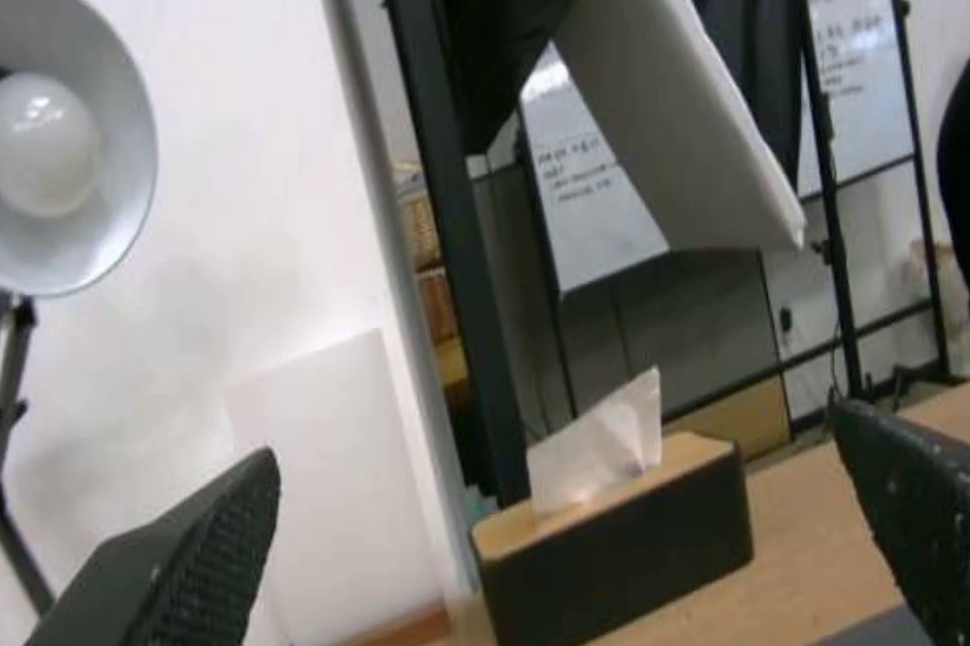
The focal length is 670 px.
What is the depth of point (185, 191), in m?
0.659
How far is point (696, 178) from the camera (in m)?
1.009
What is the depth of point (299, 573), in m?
0.704
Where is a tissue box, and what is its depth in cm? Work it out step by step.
Pixel: (567, 576)
Endpoints: (487, 603), (744, 487)
Size in the image = √((744 - 487)² + (603 - 487)²) = 282 px
True size ≈ 22.0 cm
Depth = focal length × true size / size in the image = 670 × 22.0 / 282 = 52.3 cm
